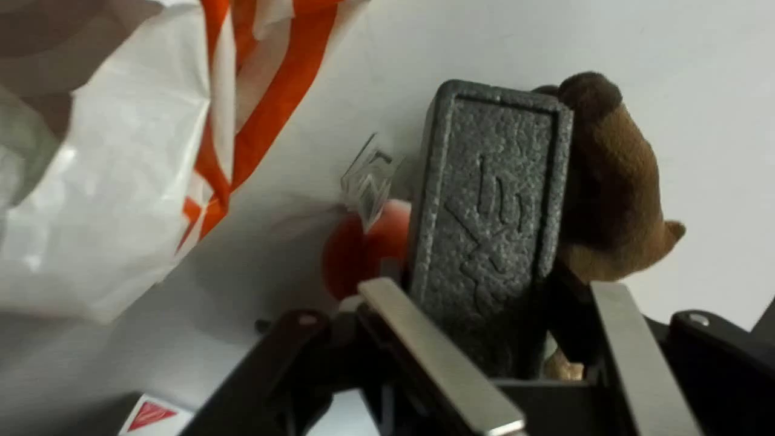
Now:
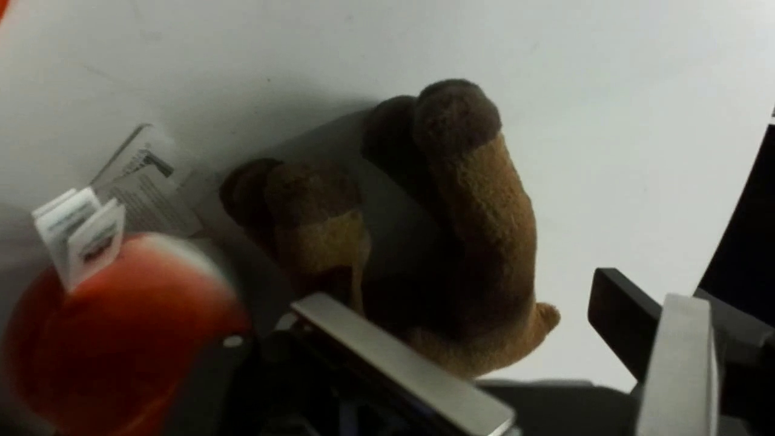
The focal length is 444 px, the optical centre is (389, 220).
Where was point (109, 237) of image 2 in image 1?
[379, 202]
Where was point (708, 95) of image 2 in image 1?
out of view
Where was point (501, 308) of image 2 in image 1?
[635, 224]
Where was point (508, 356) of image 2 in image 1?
[645, 258]
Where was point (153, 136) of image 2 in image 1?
[380, 139]
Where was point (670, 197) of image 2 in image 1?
out of view
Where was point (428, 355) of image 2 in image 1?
[582, 264]
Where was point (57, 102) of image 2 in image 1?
[327, 128]
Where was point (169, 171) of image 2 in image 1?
[390, 160]
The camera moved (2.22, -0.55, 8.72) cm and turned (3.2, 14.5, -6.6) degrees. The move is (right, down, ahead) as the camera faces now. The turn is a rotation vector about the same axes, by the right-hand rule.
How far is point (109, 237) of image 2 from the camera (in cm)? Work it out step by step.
In image 1: (379, 202)
Lens distortion: small
With the camera's turn undone = (379, 202) rotated by (-3.2, -14.5, 6.6) degrees = (265, 219)
Parallax in x = 265 - 109 = 156 px
Pixels from centre = 265 - 389 = -124 px
Depth = (focal length * move right - pixels from centre * move ahead) / parallax = (444 * 2.22 - (-124) * 8.72) / 156 = (985.68 - (-1081.28)) / 156 = 2066.96 / 156 = 13.2 cm
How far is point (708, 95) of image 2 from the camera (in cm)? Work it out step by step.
In image 1: out of view, so can't triangulate
Depth by eye ≈ 19.0 cm
